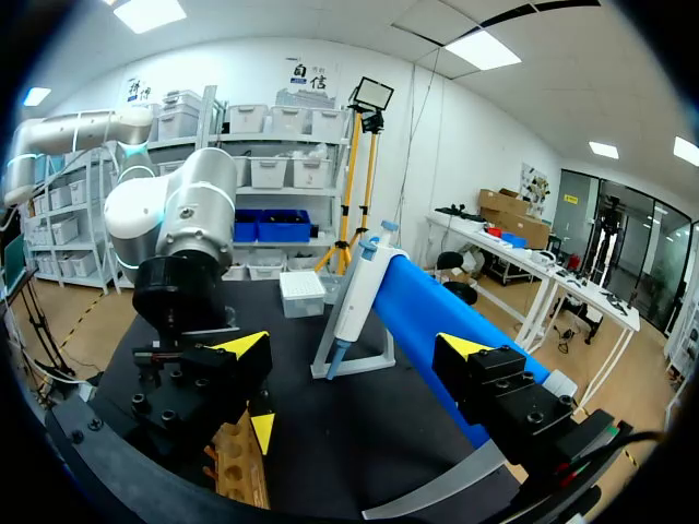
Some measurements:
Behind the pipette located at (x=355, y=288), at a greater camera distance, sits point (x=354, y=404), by 0.087 m.
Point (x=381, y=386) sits 0.371 m from the camera.
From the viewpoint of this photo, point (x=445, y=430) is 0.274 m away.
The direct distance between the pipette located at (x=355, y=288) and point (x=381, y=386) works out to 0.248 m.
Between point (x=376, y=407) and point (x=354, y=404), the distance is 0.037 m.
